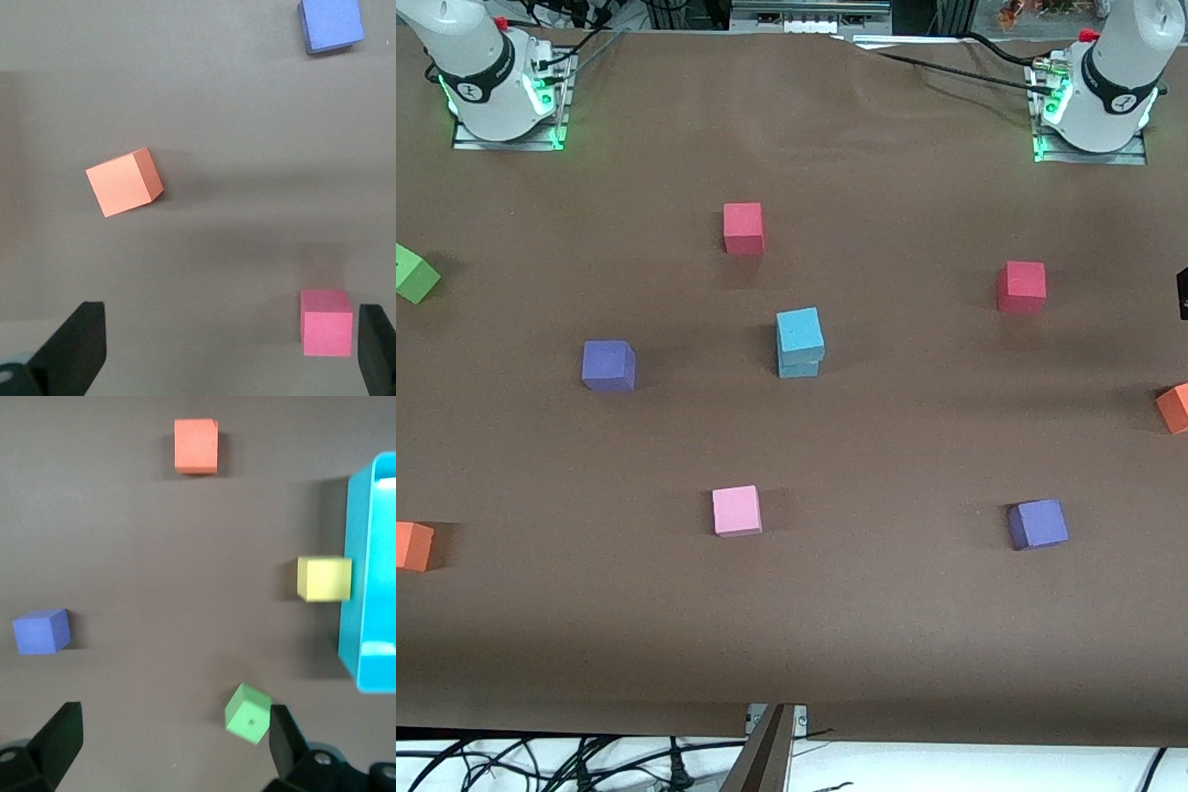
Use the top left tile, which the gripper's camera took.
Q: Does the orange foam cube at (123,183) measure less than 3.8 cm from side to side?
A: no
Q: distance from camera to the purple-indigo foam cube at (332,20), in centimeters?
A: It's 46 cm away.
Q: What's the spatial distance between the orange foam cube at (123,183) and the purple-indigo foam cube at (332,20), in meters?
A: About 0.30 m, straight-line.
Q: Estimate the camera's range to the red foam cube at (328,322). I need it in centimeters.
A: It's about 52 cm away.
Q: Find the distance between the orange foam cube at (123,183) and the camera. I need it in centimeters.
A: It's about 49 cm away.
